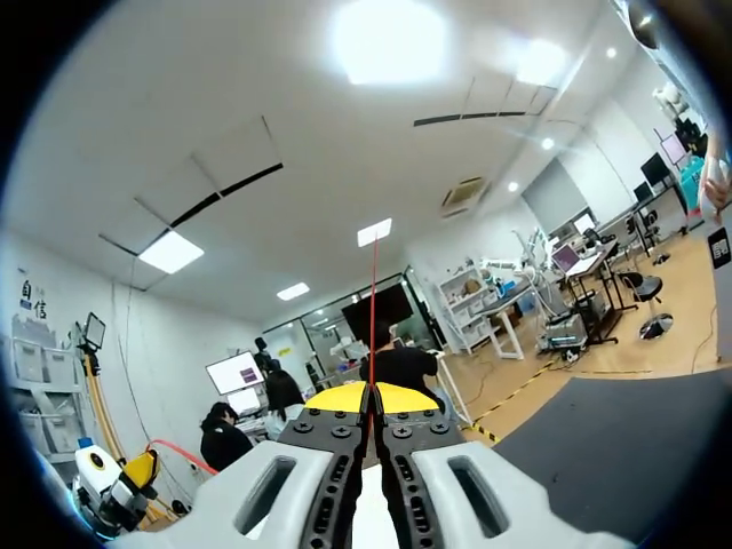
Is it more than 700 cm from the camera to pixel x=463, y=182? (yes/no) no
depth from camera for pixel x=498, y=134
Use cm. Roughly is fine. The depth is 245 cm.
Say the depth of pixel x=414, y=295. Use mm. The depth is 5806 mm.
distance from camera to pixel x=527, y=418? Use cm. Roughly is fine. 129 cm from the camera.
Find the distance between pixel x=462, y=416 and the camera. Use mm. Close to 1808 mm.
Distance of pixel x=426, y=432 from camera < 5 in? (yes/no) yes
